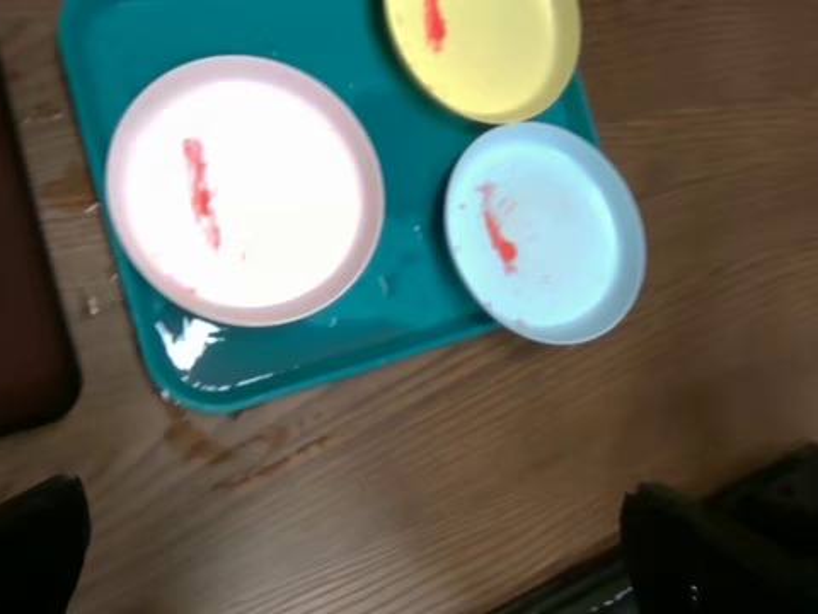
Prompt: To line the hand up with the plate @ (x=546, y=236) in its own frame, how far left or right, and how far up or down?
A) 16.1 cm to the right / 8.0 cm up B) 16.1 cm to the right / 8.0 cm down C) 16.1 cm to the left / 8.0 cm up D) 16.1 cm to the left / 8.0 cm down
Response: B

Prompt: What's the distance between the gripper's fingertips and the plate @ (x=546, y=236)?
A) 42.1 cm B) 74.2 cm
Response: A

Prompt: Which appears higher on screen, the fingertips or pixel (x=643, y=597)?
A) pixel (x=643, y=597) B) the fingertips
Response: B

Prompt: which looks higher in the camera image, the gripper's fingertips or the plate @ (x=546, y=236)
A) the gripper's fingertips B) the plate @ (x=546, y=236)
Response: B

